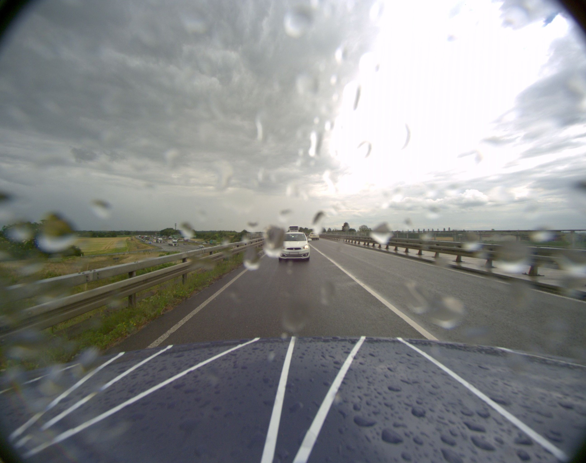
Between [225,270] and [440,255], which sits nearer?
[225,270]

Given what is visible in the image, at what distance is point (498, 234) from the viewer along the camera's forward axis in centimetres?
1020

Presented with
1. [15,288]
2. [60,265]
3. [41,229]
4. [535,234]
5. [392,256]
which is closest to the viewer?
[535,234]

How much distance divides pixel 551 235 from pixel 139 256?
101 m

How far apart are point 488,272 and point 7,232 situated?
11549 cm

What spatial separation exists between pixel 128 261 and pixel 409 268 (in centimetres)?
8068

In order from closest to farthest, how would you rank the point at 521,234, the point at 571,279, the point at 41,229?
the point at 571,279 → the point at 521,234 → the point at 41,229

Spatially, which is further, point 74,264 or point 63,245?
point 63,245

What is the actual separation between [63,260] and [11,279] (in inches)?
735

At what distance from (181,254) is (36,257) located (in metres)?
49.2

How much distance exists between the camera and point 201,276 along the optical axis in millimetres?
8194

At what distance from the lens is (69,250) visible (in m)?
76.5

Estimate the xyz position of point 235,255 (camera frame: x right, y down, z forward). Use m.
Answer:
(-2.93, 1.10, 10.33)

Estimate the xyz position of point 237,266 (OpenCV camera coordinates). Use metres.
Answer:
(-2.74, 1.58, 9.99)

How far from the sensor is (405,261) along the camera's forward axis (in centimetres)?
1065

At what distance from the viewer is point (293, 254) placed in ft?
33.0

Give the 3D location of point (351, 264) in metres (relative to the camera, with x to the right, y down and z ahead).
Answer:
(2.77, 1.47, 9.96)

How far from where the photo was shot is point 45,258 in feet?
201

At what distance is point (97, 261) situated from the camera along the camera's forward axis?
6507cm

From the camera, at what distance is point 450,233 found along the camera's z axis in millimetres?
13362

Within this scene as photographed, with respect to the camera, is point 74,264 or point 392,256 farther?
point 74,264

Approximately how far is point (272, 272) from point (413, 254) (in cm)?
910

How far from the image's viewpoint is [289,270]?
28.2 ft
